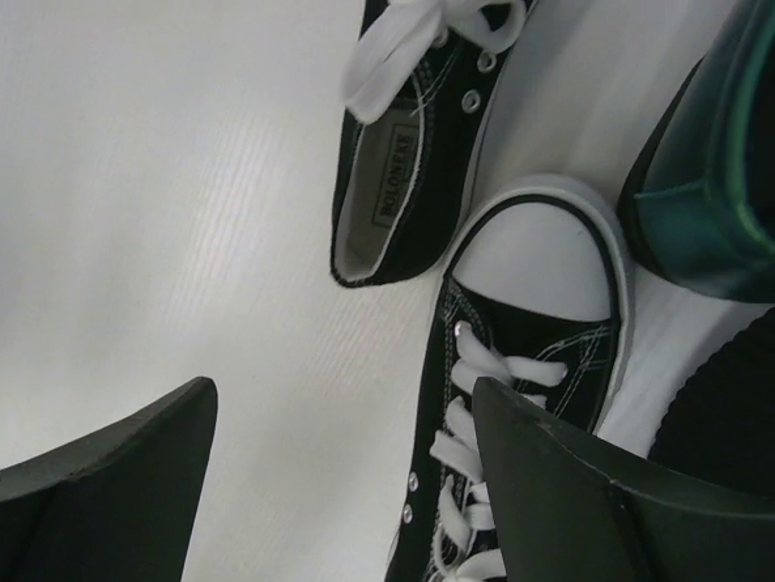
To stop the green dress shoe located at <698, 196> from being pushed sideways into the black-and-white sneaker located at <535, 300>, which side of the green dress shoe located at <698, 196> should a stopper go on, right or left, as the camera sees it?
Left
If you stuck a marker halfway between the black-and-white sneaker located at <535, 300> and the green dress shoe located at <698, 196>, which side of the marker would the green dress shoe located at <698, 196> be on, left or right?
Right
